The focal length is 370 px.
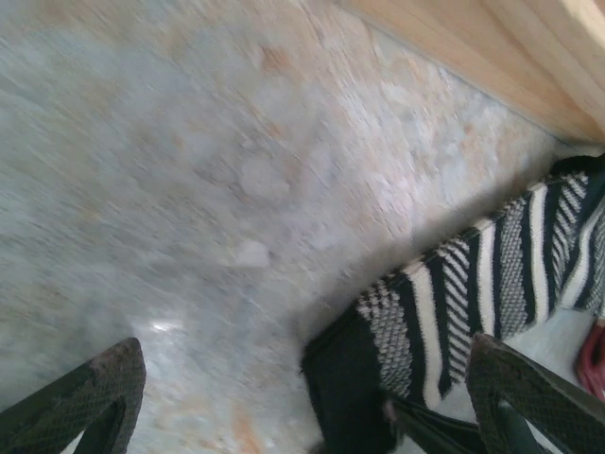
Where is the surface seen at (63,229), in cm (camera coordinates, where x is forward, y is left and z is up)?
(8.4, 5.5, 0.0)

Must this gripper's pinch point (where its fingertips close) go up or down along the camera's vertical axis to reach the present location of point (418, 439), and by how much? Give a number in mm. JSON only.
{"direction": "down", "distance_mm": 41}

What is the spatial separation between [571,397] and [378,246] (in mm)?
84

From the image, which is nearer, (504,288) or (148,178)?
(148,178)

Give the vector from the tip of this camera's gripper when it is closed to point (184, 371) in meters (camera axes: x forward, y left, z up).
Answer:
(0.014, 0.036, -0.009)

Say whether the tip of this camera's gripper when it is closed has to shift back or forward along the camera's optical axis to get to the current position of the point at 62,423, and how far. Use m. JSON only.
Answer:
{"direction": "back", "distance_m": 0.031}

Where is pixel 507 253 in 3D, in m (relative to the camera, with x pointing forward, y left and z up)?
(0.175, -0.098, -0.012)

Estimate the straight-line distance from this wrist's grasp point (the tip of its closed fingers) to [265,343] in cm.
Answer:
3.1

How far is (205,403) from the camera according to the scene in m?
0.116

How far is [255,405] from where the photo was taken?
127mm

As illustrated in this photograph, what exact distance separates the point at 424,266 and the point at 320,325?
0.048 metres

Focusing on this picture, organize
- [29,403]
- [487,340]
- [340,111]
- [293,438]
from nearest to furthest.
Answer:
[29,403] < [487,340] < [340,111] < [293,438]

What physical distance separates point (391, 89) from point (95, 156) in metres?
0.094

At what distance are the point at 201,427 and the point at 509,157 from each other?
0.173 m

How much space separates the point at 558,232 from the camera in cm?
19.3

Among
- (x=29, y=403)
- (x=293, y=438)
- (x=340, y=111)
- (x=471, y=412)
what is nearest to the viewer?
(x=29, y=403)

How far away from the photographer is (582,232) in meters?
0.206

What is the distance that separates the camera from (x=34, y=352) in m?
0.087

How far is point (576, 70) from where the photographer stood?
0.113m

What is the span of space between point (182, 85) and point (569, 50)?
0.105 m

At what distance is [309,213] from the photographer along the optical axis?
0.120 meters

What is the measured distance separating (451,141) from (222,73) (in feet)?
0.321

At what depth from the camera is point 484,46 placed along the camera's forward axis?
0.111 metres

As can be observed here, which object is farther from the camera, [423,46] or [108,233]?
[423,46]

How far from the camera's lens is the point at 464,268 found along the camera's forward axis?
159 mm

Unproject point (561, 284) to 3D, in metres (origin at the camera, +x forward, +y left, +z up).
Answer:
(0.209, -0.148, -0.032)

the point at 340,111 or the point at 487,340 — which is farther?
the point at 340,111
